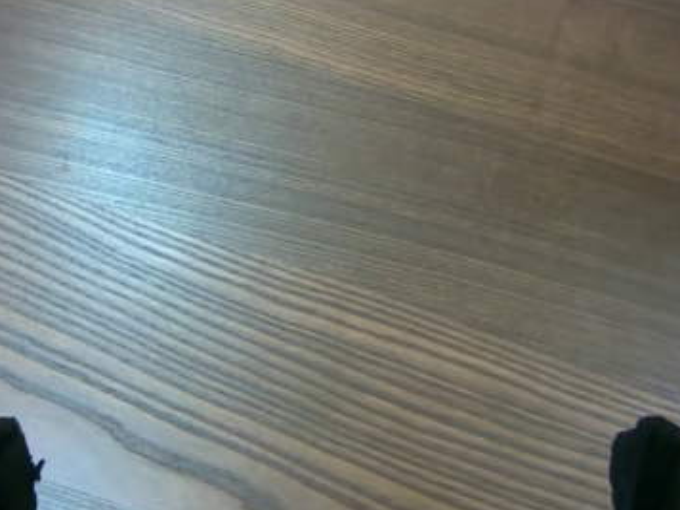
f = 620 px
| depth reading for point (516, 71) | 37.4 cm |
| point (392, 211) camera depth | 35.9 cm |
| depth of point (386, 411) | 34.0 cm |
| range to point (44, 233) | 35.5 cm |
| point (37, 358) camera depth | 34.3 cm |
| 3D dist point (167, 310) to point (516, 71) | 25.1 cm |
| distance from point (149, 220) to point (386, 411) | 17.2 cm |
